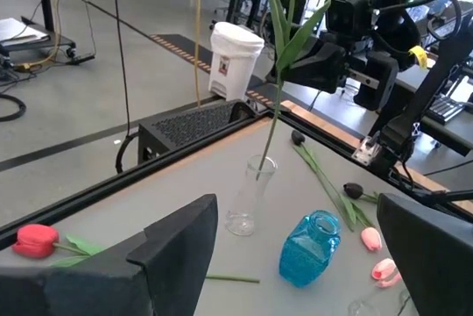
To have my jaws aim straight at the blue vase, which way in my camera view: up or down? down
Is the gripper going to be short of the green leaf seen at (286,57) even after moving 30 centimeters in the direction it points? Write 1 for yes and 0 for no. 0
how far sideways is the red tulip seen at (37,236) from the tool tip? left: 31 centimeters
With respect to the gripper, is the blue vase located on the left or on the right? right
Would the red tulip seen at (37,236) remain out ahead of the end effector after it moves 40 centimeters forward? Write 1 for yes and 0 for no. 0
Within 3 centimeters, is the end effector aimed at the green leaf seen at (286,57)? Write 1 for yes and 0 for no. 0
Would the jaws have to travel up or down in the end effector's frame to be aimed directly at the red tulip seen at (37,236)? down
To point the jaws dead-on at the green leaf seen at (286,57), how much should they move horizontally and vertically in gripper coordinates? right: 1 centimeter, up: 6 centimeters
